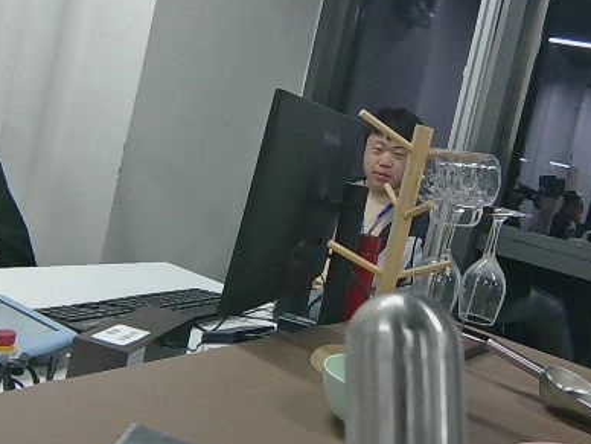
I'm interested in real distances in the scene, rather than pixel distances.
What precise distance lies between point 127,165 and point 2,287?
3.599 ft

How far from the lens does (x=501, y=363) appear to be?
1149mm

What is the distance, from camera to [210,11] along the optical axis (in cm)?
252.6

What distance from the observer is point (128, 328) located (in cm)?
105.5

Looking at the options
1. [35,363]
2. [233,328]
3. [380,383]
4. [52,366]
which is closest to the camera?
[380,383]

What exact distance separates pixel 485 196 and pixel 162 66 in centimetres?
169.4

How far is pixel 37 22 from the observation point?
97.10 inches

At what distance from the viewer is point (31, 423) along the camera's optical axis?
636 millimetres

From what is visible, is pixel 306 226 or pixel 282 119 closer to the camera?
pixel 282 119

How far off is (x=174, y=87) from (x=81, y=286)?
118.1 cm

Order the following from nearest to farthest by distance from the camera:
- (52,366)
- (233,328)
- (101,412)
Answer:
(101,412) < (52,366) < (233,328)

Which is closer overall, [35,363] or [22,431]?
[22,431]

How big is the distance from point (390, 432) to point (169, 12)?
94.44 inches

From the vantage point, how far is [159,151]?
250.2 cm

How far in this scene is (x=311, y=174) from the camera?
1.134m

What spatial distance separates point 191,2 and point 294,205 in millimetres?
1551

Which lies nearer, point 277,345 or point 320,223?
point 277,345

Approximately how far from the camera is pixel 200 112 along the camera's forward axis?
2625 millimetres

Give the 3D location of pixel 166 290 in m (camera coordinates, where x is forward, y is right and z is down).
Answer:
(1.549, -0.273, 0.145)

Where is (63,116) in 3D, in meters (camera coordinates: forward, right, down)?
(2.500, -0.795, -0.363)

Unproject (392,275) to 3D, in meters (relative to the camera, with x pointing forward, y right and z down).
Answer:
(0.932, 0.128, 0.070)

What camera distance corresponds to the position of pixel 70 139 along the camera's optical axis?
248.2cm

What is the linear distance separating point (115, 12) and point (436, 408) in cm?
245.5
